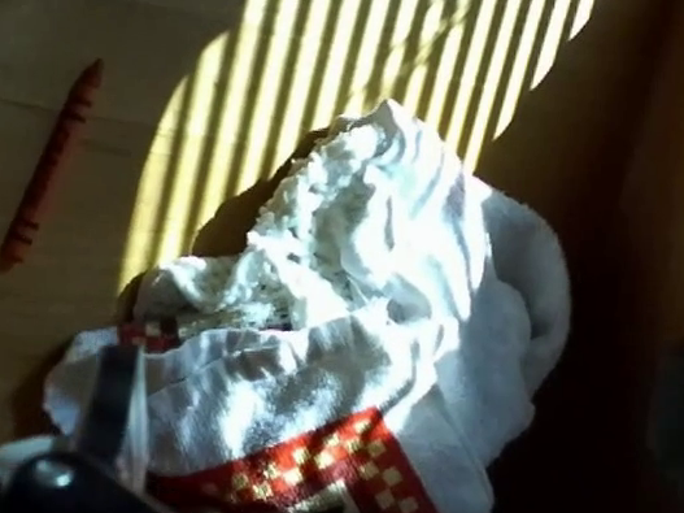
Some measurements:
### What's the as-the-crow-flies distance from the red crayon near (48, 162) to pixel (65, 334)? [m] Reply in plain English.
Somewhere around 0.073 meters.

### the depth at the red crayon near (48, 162)? [m] Reply in plain English.
I'd estimate 0.360 meters.

### How much further from the camera does pixel (221, 255) appear to be than pixel (72, 488)? [m] Reply in plain English.
I'd say 0.307 meters.

### Pixel (410, 499) is how far from pixel (221, 255)? [m] Reply in plain English.
Roughly 0.130 meters.

### Taking depth into account, what's the distance between pixel (72, 488) and pixel (371, 355)? [m] Reply in plain English.
Around 0.276 meters, point to point.

